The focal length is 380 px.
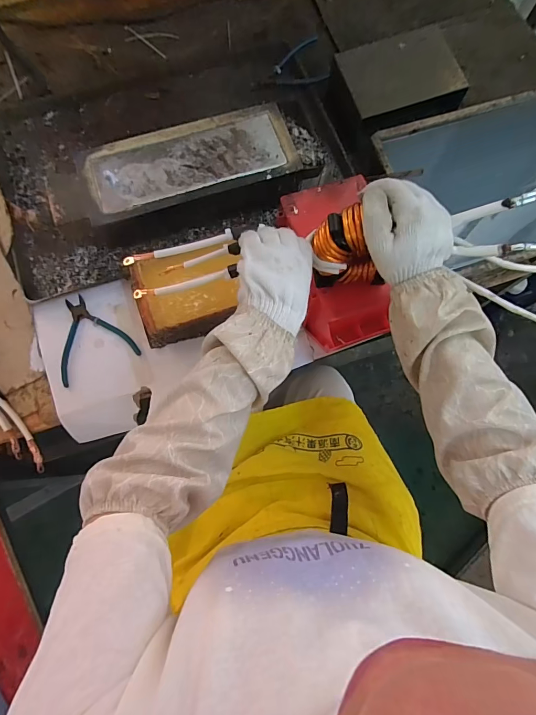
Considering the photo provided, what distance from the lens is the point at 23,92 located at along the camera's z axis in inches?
29.37

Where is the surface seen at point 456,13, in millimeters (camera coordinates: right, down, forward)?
(425, -777, 860)

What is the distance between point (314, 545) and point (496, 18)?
1.15 meters

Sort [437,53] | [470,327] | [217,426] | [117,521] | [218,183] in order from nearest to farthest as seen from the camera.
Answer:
[117,521] → [217,426] → [470,327] → [218,183] → [437,53]

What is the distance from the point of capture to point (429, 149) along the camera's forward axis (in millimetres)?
1021

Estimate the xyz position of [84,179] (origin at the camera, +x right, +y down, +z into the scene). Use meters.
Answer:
(-0.288, -0.278, 0.596)

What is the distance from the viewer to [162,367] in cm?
61.0

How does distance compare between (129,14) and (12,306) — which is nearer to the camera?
(12,306)

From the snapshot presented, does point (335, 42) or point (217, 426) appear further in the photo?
point (335, 42)

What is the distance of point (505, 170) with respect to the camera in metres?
0.90

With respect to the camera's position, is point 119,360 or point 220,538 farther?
point 119,360

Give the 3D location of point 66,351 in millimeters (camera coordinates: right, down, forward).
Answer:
(-320, -10, 604)

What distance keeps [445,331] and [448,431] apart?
100 millimetres

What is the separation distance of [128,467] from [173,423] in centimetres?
5.2

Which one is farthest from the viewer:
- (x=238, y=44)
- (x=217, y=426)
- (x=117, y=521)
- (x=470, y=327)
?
(x=238, y=44)

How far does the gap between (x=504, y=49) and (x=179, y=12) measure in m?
0.70

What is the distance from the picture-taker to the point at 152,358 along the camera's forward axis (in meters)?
0.61

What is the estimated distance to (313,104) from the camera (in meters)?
0.72

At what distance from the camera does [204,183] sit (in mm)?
597

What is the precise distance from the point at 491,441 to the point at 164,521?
0.31 meters

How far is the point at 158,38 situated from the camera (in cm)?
79.5

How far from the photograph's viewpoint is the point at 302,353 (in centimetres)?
62.8

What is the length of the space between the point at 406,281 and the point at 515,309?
169mm
